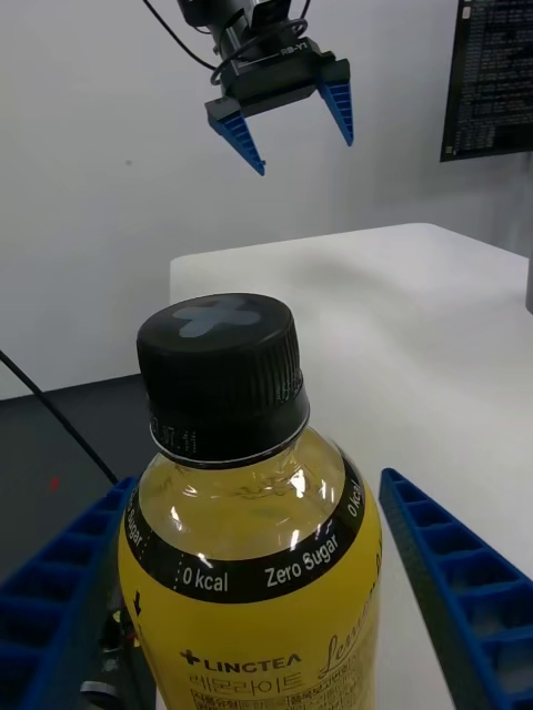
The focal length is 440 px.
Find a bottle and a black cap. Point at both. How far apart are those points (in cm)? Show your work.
Bottle: at (247, 553), depth ≈ 8.0 cm
Black cap: at (221, 381), depth ≈ 7.3 cm
Offset across the image ≈ 3.2 cm
Depth offset = 8.0 - 7.3 = 0.7 cm
Straight-line distance = √(offset across the image² + depth offset²) = √(3.2² + 0.7²) = 3.3 cm
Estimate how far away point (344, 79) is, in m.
0.493
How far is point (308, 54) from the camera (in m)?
0.478
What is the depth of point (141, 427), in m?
1.655
